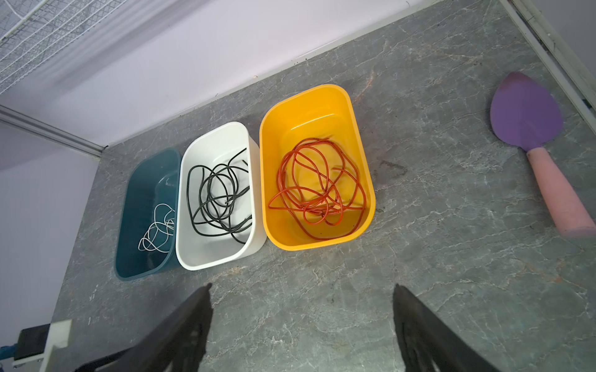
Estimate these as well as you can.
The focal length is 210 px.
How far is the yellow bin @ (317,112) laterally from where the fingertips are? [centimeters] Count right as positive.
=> 3.6
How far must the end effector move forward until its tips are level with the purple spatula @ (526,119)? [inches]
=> 8.5
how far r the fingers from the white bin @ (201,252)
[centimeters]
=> 35.0
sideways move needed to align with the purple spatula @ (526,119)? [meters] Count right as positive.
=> 0.304
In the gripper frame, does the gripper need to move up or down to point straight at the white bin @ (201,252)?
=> down
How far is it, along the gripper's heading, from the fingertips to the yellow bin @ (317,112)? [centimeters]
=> 34.4
